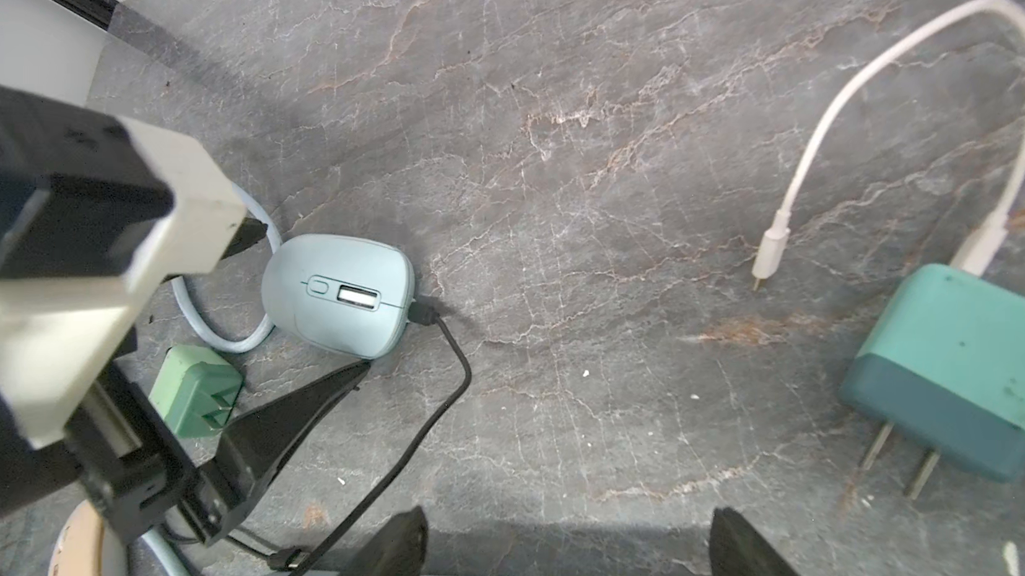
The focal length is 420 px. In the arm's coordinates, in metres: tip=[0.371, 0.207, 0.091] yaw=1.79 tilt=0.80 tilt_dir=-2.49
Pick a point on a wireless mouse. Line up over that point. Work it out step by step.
Wireless mouse: pixel (337, 284)
Spot straight below the gripper: (648, 479)
Error right in the picture: about -0.147 m
Error up in the picture: about 0.081 m
Picture right, in the arm's axes = (cos(yaw), sin(yaw)) = (cos(1.79), sin(1.79)) = (-0.217, 0.976)
Picture up, in the arm's axes = (-sin(yaw), cos(yaw)) = (-0.976, -0.217)
Move = error right * picture right + error up * picture up = -0.147 * (-0.217, 0.976) + 0.081 * (-0.976, -0.217) = (-0.047, -0.161) m
Goal = tip + move = (0.371, 0.207) + (-0.047, -0.161) = (0.324, 0.046) m
Length of the move = sqrt((-0.047)^2 + (-0.161)^2) = 0.168 m
Lined up to begin with (within 0.02 m)? 0.168 >= 0.02, so no
